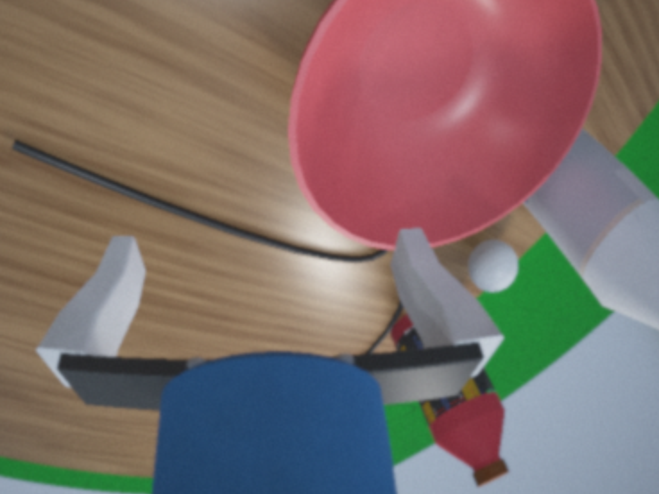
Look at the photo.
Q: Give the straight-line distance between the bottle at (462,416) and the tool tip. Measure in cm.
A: 26.8 cm from the fingertips.
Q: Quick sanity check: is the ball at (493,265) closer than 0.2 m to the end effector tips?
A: nope
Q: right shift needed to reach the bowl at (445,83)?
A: yep
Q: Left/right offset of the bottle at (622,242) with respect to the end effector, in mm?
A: Roughly 179 mm to the right.
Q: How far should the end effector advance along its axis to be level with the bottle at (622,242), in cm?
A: About 1.2 cm, forward only.
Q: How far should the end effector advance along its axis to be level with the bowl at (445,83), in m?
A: Close to 0.115 m.
